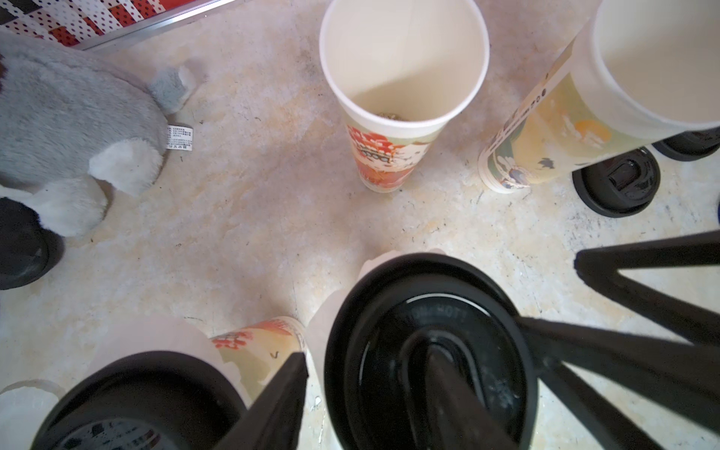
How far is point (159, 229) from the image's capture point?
11.36 inches

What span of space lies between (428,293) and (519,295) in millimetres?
239

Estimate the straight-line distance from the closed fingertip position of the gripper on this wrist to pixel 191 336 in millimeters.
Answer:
86

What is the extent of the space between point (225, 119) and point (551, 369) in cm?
36.2

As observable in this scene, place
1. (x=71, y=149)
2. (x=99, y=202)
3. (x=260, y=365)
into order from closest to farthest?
(x=260, y=365)
(x=71, y=149)
(x=99, y=202)

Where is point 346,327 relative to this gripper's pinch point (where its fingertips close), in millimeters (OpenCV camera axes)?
(-7, -10, 9)

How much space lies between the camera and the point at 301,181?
29.7 centimetres

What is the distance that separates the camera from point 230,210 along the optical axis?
0.958 feet

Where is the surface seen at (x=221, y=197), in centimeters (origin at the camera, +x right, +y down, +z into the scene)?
(-16.6, -2.7, 29.4)

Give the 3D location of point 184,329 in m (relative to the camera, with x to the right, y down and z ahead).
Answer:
(-0.087, 0.048, 0.123)

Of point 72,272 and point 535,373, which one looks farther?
point 72,272

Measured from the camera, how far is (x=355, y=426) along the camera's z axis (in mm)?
87

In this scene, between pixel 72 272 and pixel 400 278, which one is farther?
pixel 72 272

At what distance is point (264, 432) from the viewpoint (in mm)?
62

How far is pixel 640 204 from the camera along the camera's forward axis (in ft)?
0.91

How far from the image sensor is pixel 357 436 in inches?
3.42

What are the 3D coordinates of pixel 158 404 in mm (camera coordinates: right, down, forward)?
(-77, 64, 94)

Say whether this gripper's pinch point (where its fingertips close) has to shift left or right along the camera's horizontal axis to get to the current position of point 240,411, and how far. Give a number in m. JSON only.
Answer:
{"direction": "left", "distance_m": 0.051}

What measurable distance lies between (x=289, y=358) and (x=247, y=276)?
0.715ft

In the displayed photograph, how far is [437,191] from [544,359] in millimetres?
218

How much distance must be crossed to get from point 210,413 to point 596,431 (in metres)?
0.14

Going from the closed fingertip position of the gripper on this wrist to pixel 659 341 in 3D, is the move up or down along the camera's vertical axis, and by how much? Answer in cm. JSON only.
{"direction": "up", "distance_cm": 2.1}

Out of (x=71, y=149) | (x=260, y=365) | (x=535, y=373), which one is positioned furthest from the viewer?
(x=71, y=149)

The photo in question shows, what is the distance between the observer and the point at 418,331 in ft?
0.30

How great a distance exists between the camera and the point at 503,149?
0.24 m

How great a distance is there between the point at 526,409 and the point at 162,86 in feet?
1.26

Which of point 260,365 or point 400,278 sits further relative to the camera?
point 260,365
